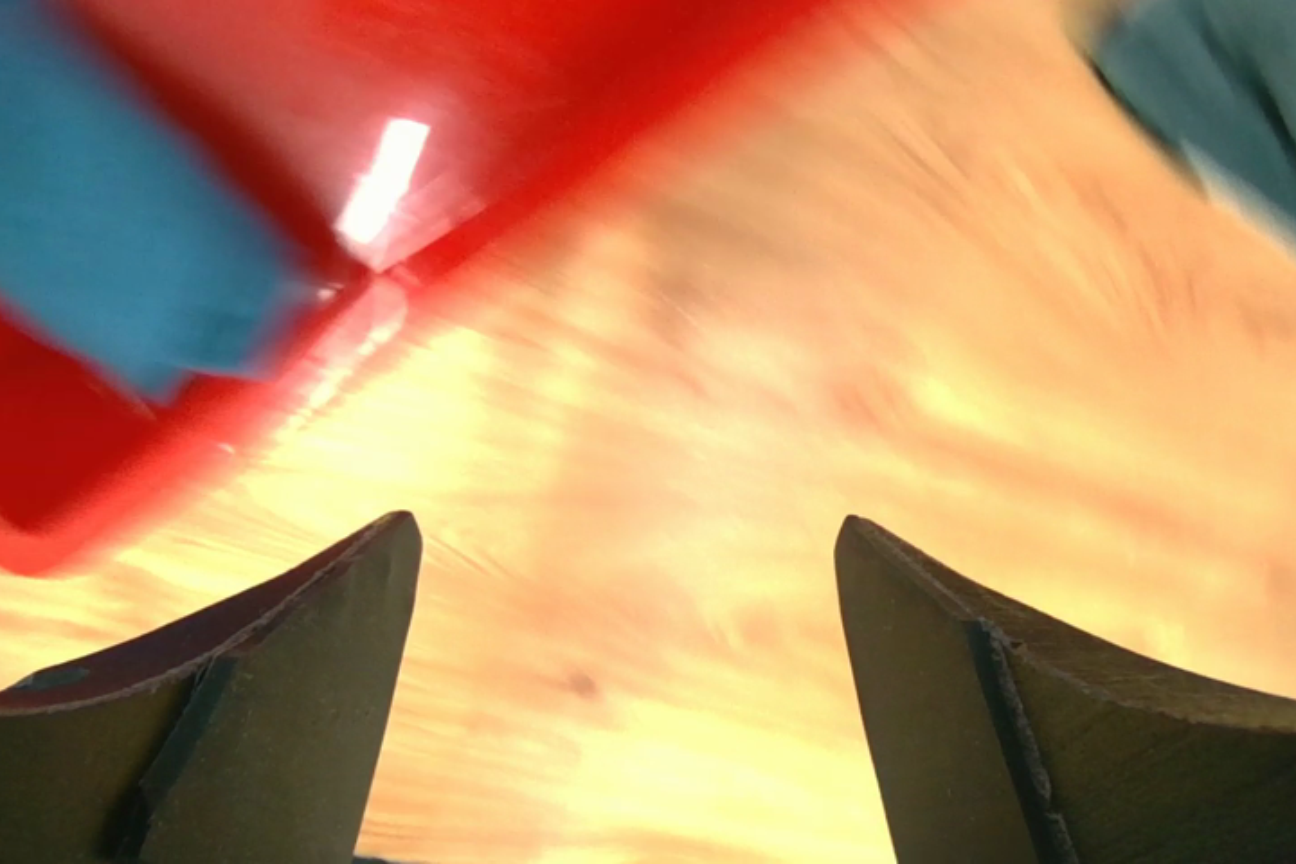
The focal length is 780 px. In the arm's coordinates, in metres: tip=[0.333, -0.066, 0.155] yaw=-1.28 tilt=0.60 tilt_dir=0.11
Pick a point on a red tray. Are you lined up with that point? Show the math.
Red tray: at (44, 459)
Spot straight below the gripper: (584, 373)
Gap right in the image ≈ -0.197 m
Gap up in the image ≈ -0.029 m
Image right, in the arm's axes = (cos(yaw), sin(yaw)) = (cos(-1.28), sin(-1.28)) = (0.287, -0.958)
Image up, in the arm's axes = (-sin(yaw), cos(yaw)) = (0.958, 0.287)
Move = gap right * image right + gap up * image up = -0.197 * (0.287, -0.958) + (-0.029) * (0.958, 0.287) = (-0.084, 0.180) m
New position = tip + move = (0.333, -0.066) + (-0.084, 0.180) = (0.249, 0.114) m
Distance to move = sqrt((-0.084)^2 + 0.180^2) = 0.199 m
Lined up (within 0.02 m)? 0.199 >= 0.02, so no
